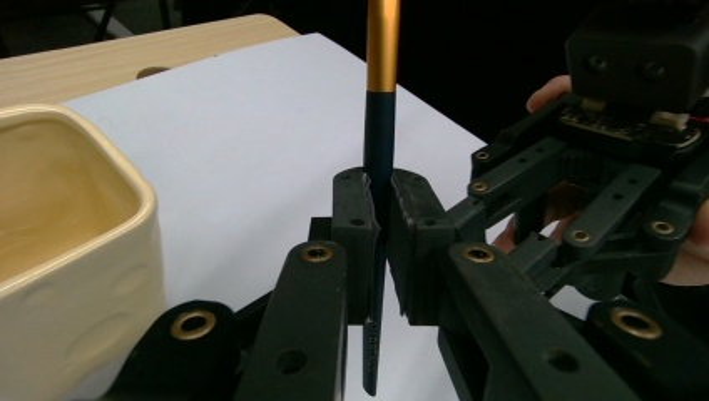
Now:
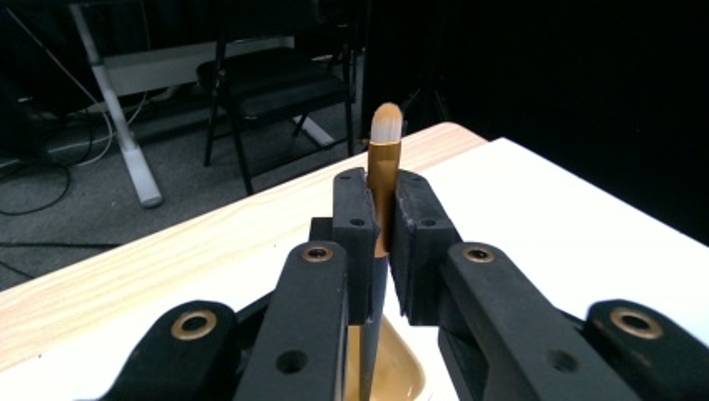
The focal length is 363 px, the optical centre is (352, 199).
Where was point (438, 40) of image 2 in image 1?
out of view
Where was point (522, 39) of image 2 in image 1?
out of view
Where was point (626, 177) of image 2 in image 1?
[434, 97]
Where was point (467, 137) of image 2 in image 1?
[281, 31]
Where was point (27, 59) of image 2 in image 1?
out of view
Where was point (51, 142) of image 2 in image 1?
out of view
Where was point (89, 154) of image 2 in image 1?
out of view
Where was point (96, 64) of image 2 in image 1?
out of view
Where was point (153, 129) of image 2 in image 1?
out of view
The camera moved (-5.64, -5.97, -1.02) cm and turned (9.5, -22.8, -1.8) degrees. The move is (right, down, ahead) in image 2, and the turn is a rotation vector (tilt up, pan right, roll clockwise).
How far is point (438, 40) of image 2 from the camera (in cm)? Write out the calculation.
Match in image 1: out of view, so can't triangulate
Depth by eye ~ 123.8 cm
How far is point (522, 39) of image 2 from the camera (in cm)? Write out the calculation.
Match in image 1: out of view, so can't triangulate
Depth by eye ~ 101.8 cm
